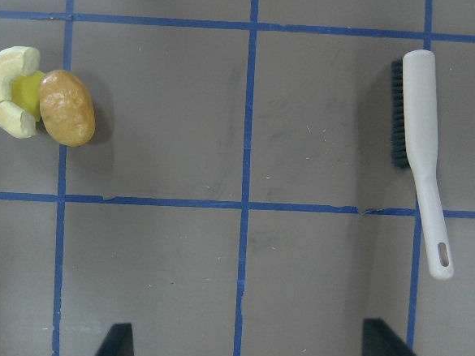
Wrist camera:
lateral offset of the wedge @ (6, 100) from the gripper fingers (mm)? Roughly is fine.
left 264 mm

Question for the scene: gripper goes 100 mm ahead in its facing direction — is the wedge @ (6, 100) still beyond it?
yes

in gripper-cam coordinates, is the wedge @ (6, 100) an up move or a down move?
up

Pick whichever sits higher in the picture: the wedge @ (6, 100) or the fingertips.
the wedge @ (6, 100)

